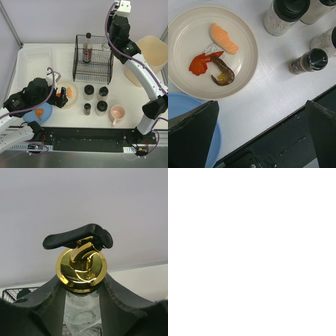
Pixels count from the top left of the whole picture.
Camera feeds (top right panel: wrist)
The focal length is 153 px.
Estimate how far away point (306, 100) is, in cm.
38.7
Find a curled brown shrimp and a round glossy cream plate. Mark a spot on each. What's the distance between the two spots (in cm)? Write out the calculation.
Curled brown shrimp: at (222, 71), depth: about 33.5 cm
Round glossy cream plate: at (175, 52), depth: about 32.1 cm
Difference in the image plane: about 10.4 cm
Depth difference = 33.5 - 32.1 = 1.4 cm
Straight-line distance = sqrt(difference in the image plane^2 + depth difference^2) = sqrt(10.4^2 + 1.4^2) = 10.5 cm
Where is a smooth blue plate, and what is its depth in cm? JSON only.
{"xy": [186, 105], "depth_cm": 32.6}
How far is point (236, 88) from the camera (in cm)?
34.2
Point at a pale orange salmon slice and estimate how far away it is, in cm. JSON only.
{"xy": [223, 38], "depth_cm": 33.1}
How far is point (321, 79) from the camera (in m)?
0.39
